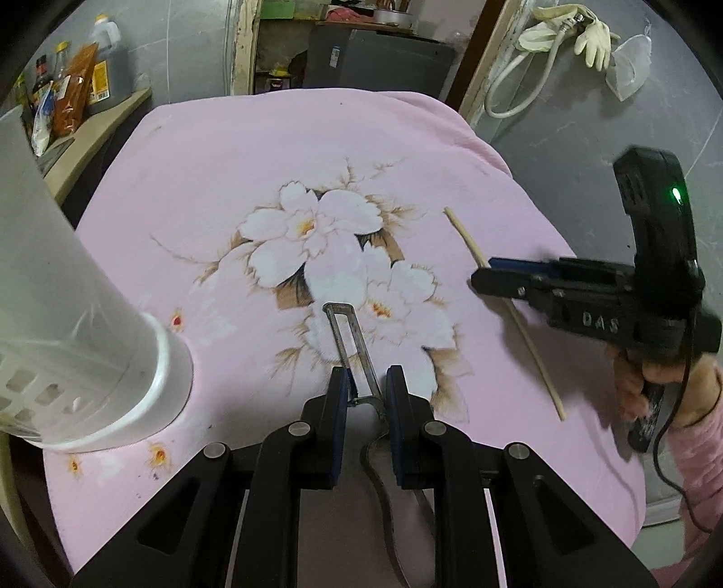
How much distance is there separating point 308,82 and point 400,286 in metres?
1.412

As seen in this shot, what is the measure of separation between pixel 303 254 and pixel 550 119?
2.925 ft

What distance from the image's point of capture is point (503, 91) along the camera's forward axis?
2.026ft

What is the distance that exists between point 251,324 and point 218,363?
0.026 meters

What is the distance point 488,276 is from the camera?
0.557 feet

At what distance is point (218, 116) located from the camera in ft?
0.763

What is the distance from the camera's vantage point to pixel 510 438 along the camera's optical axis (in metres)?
0.129

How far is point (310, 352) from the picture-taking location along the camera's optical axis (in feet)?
0.428

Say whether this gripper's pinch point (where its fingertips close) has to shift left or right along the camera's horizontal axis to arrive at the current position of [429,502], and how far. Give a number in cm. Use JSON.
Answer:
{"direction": "right", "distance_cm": 3.2}

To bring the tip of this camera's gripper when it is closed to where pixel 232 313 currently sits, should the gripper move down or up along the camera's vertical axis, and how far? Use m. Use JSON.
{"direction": "up", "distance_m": 0.031}

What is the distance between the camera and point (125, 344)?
0.064m

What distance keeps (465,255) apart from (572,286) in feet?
0.293

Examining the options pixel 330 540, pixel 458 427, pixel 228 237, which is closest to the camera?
pixel 330 540

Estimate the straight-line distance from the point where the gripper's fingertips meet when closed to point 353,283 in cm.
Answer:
5.4

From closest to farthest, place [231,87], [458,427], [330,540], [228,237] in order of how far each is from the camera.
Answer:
[330,540]
[458,427]
[228,237]
[231,87]

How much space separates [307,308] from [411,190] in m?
0.150

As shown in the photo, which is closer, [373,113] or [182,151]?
[182,151]

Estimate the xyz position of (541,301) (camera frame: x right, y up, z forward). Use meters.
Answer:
(0.099, 0.002, 0.131)

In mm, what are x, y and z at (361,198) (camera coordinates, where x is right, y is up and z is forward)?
(-1, 81, 202)

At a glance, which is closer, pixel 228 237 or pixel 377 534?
pixel 377 534

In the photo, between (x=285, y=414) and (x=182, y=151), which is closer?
(x=285, y=414)

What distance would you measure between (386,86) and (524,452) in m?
1.217

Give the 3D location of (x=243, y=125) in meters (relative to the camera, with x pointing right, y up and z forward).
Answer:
(-0.126, 0.189, 0.228)

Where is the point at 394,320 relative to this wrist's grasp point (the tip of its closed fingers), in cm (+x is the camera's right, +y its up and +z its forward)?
(1.7, 2.6, 2.0)

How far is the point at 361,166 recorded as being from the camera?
226 millimetres

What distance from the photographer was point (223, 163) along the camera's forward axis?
19.4 centimetres

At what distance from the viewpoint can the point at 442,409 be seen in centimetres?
13.0
